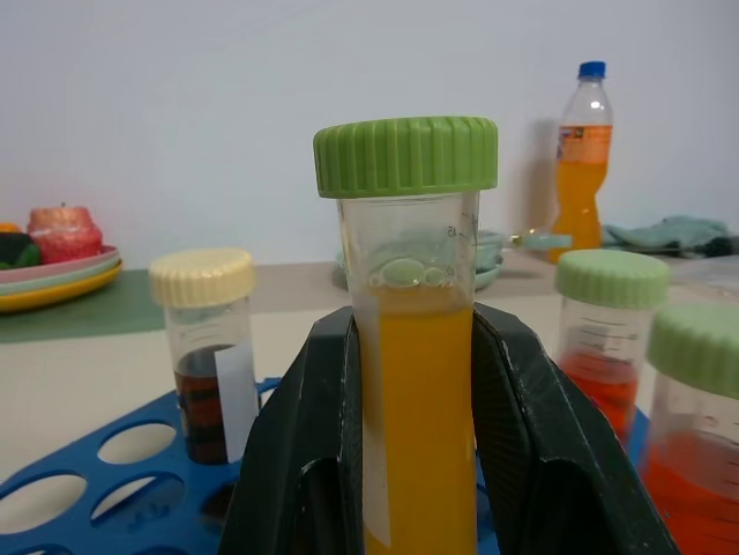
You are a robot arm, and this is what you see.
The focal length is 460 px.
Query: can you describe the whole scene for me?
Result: a black gripper is holding a clear tube of yellow-orange liquid with a green cap, above a blue rack with other capped tubes of dark and red liquid. behind it on the table there's a stack of colourful plates with some food-like items on the left, and a bottle of orange drink and some greenish cloth on the right. the wall at the back is plain and pale.
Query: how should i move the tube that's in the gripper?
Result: keep it upright with a steady grip and lift it straight up until it's clear of the rack.
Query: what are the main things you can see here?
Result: capped tubes, a blue rack, a soda bottle, stacked plates, cloth
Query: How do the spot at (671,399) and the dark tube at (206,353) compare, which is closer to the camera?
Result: the spot at (671,399)
